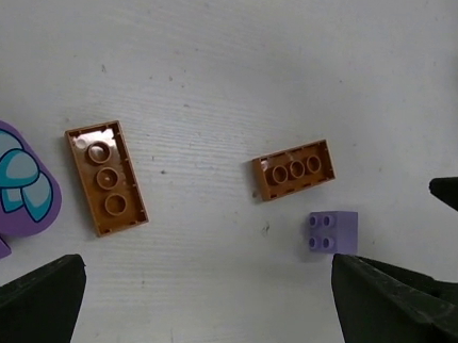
Right or left: which way to slide the gripper toward the purple brick at (332, 230)?
=> right
How far forward until the jaws are level with the purple brick at (332, 230), in centimeters? No need to be exact.
=> 10
